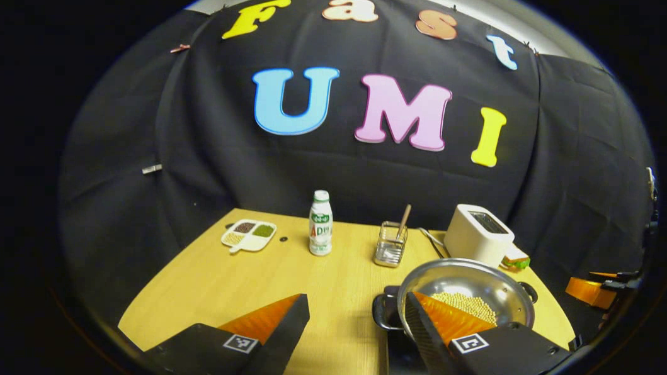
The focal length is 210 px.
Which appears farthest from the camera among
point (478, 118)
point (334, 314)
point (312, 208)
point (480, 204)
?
point (480, 204)

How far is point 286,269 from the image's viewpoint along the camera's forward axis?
18.89 inches

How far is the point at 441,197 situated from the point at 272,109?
0.784 meters

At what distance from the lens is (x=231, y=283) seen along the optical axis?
40.3 cm

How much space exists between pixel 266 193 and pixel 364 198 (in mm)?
401

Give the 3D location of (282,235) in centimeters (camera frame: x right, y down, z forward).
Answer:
(-17.4, 17.9, 64.1)

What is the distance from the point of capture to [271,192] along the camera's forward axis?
799mm

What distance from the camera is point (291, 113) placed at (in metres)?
0.698

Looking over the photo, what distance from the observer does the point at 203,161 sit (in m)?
0.741

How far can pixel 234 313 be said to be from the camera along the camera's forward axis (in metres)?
0.312

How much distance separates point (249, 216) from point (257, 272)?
1.132ft

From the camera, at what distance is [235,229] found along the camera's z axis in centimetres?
61.6

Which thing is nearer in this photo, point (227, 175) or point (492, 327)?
point (492, 327)

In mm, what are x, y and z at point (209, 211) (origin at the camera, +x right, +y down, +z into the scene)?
(-583, 111, 808)

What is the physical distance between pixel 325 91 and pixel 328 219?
1.703ft

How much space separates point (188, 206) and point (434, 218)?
112.6 centimetres

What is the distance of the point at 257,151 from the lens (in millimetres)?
751

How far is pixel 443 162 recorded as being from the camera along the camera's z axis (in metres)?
0.706

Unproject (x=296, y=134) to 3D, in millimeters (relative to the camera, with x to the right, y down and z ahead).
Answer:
(-143, -226, 730)

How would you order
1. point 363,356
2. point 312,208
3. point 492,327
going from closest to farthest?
point 492,327 → point 363,356 → point 312,208

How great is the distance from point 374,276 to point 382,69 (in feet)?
2.589

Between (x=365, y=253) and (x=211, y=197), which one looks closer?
(x=365, y=253)

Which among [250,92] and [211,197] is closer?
[250,92]
